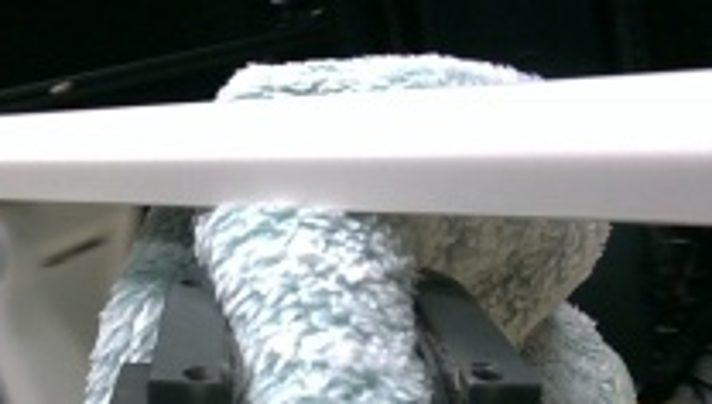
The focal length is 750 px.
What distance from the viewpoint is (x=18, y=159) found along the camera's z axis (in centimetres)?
13.0

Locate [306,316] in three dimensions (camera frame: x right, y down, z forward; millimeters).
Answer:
(-6, 13, 83)

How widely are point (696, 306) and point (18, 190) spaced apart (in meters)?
2.195

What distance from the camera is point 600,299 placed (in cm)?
186.9

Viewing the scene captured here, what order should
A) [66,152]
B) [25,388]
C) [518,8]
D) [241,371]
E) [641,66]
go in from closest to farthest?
1. [241,371]
2. [66,152]
3. [25,388]
4. [518,8]
5. [641,66]

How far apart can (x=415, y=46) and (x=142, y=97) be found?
0.705m

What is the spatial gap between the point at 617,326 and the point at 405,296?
1901 mm

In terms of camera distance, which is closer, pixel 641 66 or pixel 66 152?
pixel 66 152

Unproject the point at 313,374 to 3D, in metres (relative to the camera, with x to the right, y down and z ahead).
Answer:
(-0.005, 0.018, 0.078)

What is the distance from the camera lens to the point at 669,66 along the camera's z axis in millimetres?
2268

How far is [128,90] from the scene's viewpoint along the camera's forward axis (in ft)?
4.512

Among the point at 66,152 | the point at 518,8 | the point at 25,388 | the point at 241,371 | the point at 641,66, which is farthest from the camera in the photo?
the point at 641,66

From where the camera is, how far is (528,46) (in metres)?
1.841

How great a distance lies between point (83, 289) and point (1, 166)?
32 mm

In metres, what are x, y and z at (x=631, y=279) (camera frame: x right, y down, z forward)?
(0.646, 0.189, 1.875)

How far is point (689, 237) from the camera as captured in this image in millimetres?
2156

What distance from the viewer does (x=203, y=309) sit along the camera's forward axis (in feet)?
0.288

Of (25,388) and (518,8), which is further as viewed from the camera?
(518,8)

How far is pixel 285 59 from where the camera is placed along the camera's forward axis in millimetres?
1691

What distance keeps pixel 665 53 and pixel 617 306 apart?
80.2 cm

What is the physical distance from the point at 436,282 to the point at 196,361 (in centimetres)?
3.7

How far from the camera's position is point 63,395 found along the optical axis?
14.8 centimetres
